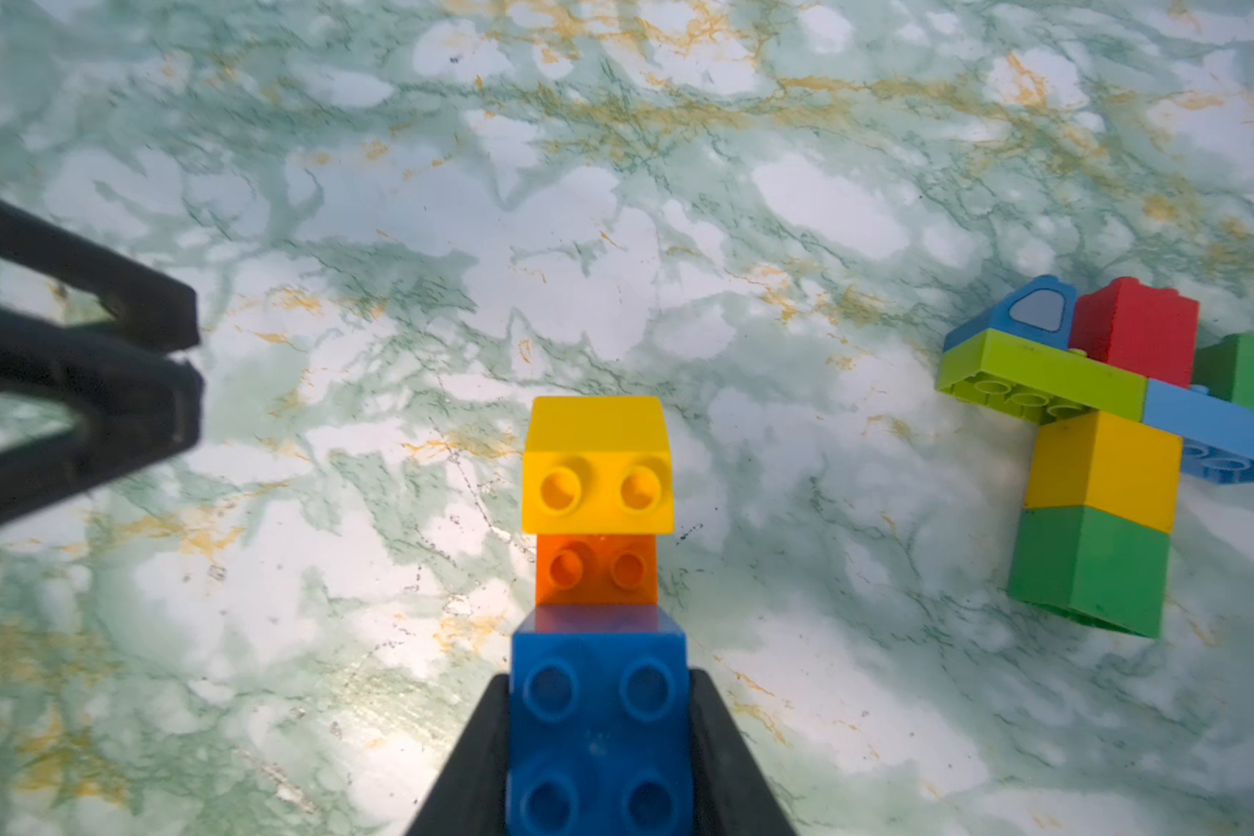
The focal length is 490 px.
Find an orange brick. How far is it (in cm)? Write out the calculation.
Pixel: (592, 570)
Opposite edges: (536, 570), (655, 569)
Size in pixels = √((655 − 536)² + (570 − 569)²) = 119 px
True size ≈ 2.7 cm
Depth = focal length × true size ÷ size in pixels = 490 × 2.7 ÷ 119 = 11.1 cm
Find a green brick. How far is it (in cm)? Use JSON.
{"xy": [1090, 561], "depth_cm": 18.9}
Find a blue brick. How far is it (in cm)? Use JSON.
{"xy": [598, 717], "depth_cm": 8.1}
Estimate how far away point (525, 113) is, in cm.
28.1
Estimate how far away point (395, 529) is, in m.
0.234
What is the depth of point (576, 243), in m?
0.262
